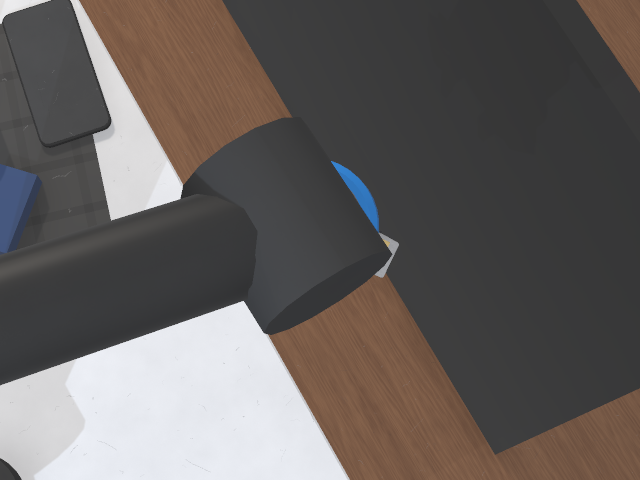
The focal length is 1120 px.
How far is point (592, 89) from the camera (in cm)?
76.0
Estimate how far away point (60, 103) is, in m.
1.110
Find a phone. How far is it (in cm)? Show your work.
Location: (56, 72)
Edges: (21, 83), (91, 60)
Size in pixels = sqrt((91 - 21)^2 + (83 - 60)^2) = 74 px
Real size: about 7.3 cm
Distance = focal length * real size / size in pixels = 1120 * 7.3 / 74 = 110.5 cm
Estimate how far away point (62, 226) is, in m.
1.086
